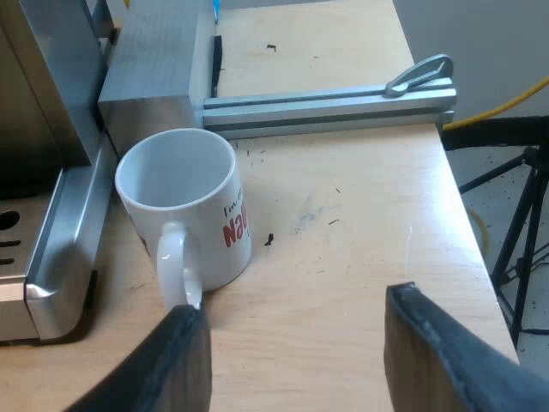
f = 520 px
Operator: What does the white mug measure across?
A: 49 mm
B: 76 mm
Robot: B
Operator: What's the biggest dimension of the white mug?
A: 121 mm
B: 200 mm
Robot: A
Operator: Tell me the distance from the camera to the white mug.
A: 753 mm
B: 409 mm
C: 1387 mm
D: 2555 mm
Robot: B
